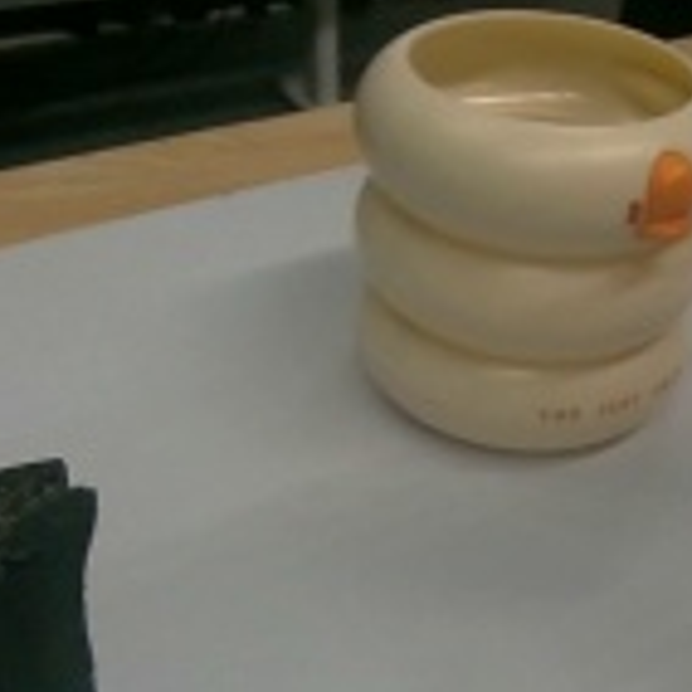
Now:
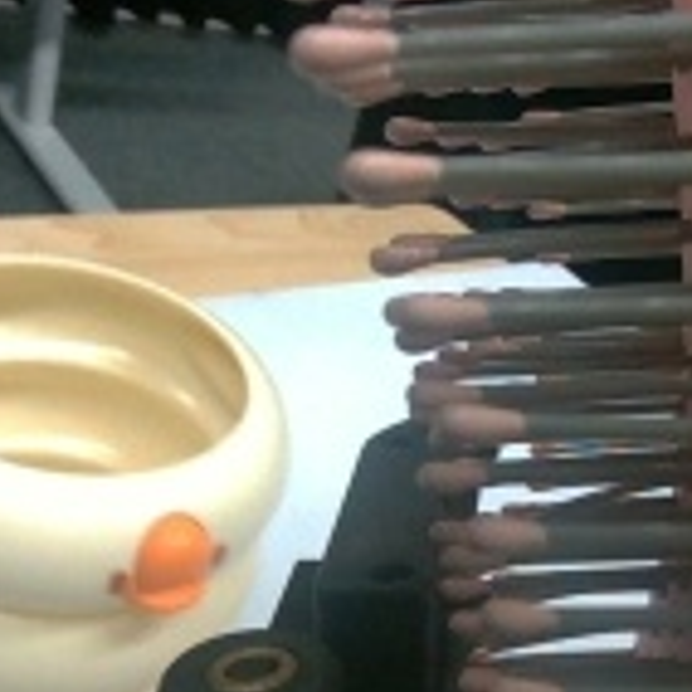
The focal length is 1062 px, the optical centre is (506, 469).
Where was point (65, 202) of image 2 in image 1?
hidden
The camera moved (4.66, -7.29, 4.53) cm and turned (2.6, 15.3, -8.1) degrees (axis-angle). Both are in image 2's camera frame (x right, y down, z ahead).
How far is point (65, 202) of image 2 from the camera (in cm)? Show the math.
In image 1: hidden, so can't triangulate
Depth by eye: about 158.0 cm
